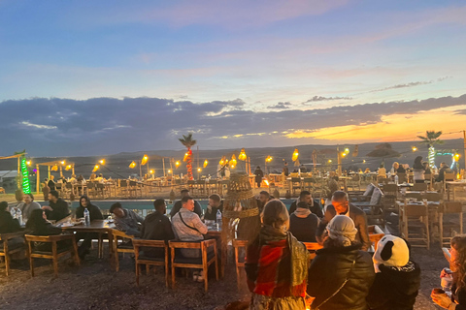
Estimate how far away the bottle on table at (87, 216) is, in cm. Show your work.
Endpoints: (86, 207), (87, 225)
Real size ≈ 38.0 cm
Size in pixels = sqrt((87 - 86)^2 + (225 - 207)^2) = 18 px
Focal length ≈ 310 px
Distance from the camera = focal length * real size / size in pixels = 310 * 38.0 / 18 = 654.4 cm
